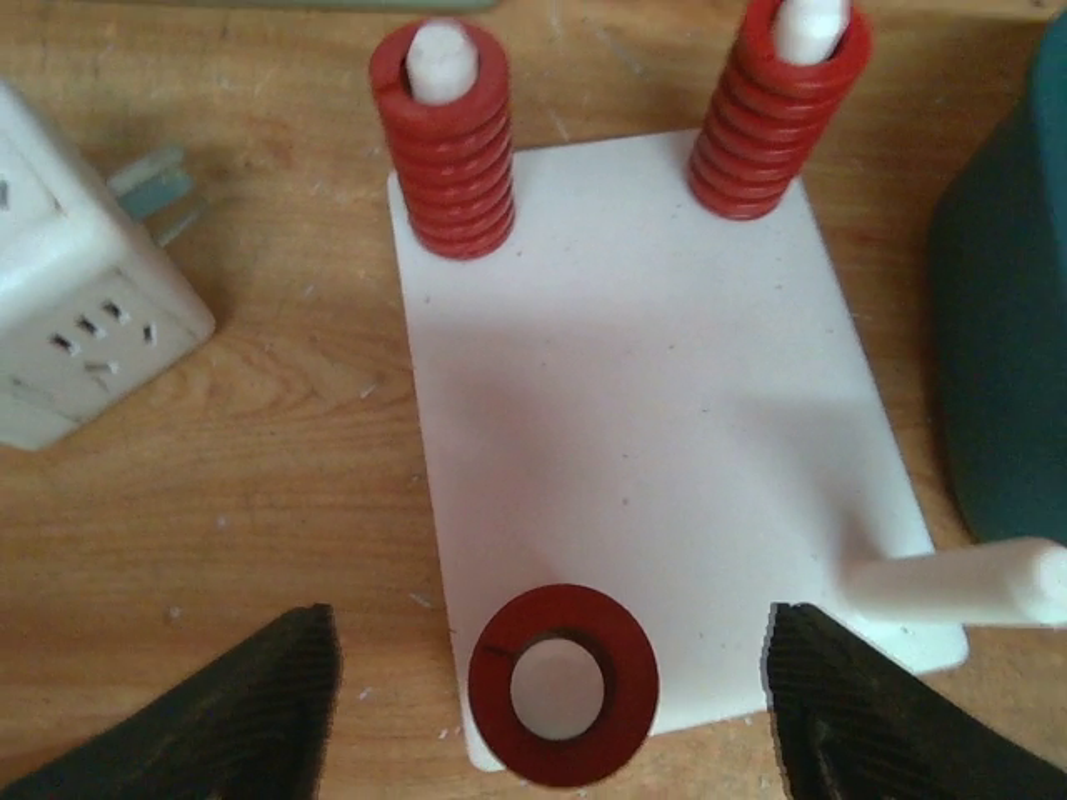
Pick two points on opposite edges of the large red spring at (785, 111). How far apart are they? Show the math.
Actual size ≈ 2.7 cm
Edges: (718, 84), (824, 127)
Apparent size = sqrt((824 - 718)^2 + (127 - 84)^2) = 114 px
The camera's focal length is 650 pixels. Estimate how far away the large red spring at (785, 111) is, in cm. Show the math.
Distance = focal length * actual size / apparent size = 650 * 2.7 / 114 = 15.4 cm
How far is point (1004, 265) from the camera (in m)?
0.15
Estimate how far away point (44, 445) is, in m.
0.17
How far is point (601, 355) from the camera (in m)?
0.17
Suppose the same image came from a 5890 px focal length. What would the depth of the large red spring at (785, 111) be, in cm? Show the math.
Distance = focal length * actual size / apparent size = 5890 * 2.7 / 114 = 139.5 cm
